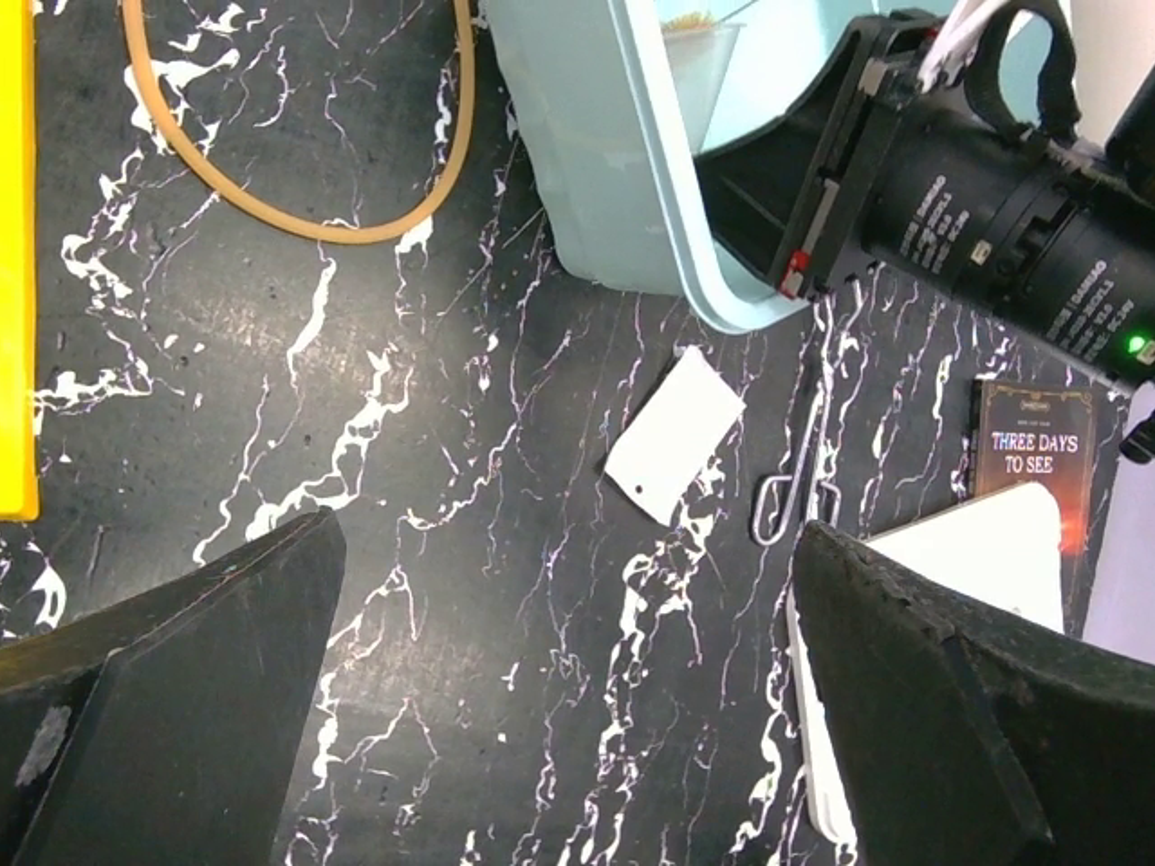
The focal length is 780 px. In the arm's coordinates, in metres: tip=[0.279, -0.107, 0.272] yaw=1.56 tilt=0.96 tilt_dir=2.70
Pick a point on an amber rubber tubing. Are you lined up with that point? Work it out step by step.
Amber rubber tubing: at (314, 230)
Spot straight below the gripper: (291, 460)
Offset right in the picture ≈ 0.011 m
Offset up in the picture ≈ 0.108 m
Picture right, in the arm's axes = (cos(yaw), sin(yaw)) = (cos(1.56), sin(1.56)) = (0.011, 1.000)
Picture up, in the arm's axes = (-sin(yaw), cos(yaw)) = (-1.000, 0.011)
Move = offset right · picture right + offset up · picture up = 0.011 · (0.011, 1.000) + 0.108 · (-1.000, 0.011) = (-0.108, 0.012) m
Target = tip + move = (0.279, -0.107) + (-0.108, 0.012) = (0.171, -0.095) m
Length of the move = √((-0.108)² + 0.012²) = 0.109 m
Lined up (within 0.02 m)? 0.109 ≥ 0.02, so no
